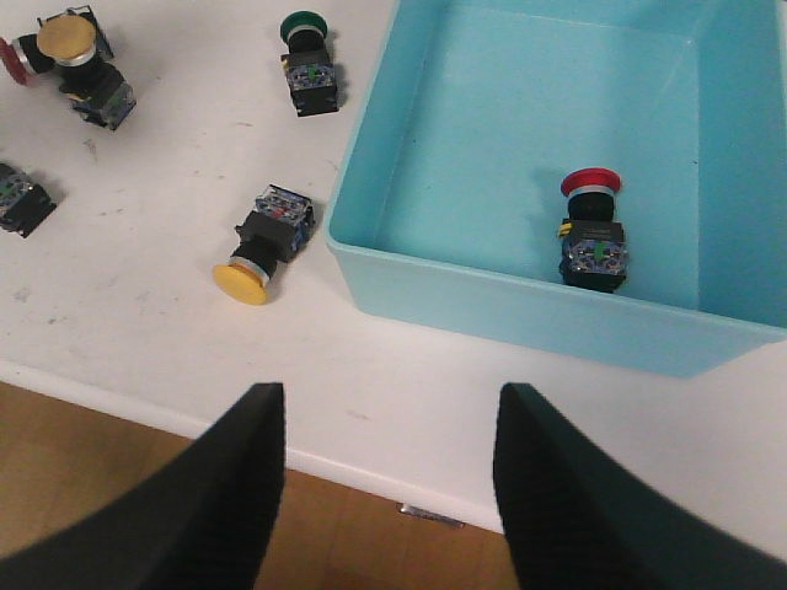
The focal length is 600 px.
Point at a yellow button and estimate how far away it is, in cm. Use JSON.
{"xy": [236, 279], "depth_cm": 39.0}
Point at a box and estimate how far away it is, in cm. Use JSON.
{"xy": [498, 97], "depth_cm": 48.2}
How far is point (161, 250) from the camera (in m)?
0.429
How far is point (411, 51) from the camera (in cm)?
44.3
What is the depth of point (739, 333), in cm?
29.5
